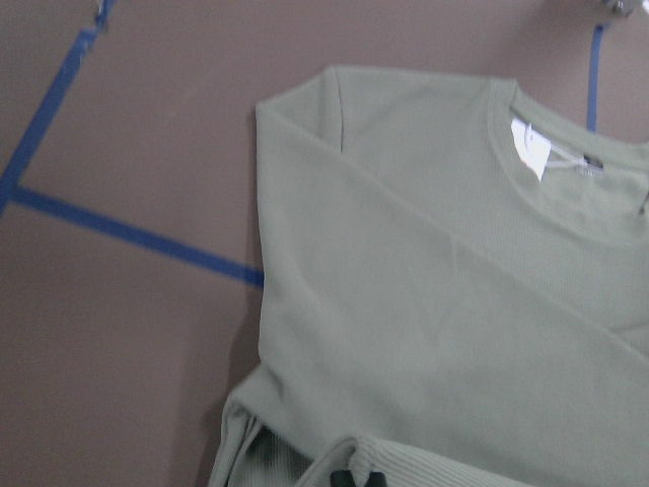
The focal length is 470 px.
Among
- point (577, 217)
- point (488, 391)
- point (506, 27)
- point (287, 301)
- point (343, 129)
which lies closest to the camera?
point (287, 301)

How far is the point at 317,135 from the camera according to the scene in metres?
0.334

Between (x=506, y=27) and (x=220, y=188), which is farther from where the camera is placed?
(x=506, y=27)

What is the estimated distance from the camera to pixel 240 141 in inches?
12.37

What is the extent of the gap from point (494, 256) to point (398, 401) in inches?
5.21

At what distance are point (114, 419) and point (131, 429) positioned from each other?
0.010 meters

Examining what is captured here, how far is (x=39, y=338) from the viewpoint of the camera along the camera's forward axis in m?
0.247

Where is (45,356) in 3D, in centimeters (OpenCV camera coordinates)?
(-14.6, 5.8, 24.5)

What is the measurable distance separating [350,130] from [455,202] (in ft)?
0.314

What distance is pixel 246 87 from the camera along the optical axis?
0.327 m

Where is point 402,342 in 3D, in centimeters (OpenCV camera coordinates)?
(5.0, 6.3, 30.8)

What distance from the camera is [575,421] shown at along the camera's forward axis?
331 millimetres

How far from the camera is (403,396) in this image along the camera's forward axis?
0.979 feet

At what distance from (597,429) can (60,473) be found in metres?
0.341

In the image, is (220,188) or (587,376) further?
(587,376)

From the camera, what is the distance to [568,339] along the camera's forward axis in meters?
0.350

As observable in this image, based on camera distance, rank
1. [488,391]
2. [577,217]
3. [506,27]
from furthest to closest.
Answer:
[506,27] > [577,217] > [488,391]

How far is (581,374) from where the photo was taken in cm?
34.4

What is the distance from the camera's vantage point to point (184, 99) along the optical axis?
31.0 centimetres

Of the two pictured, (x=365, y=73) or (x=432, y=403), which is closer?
(x=432, y=403)

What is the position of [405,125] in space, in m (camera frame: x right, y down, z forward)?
(0.061, -0.092, 0.360)

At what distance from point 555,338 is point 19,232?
1.168 ft

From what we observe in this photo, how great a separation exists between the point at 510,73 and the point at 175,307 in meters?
0.341
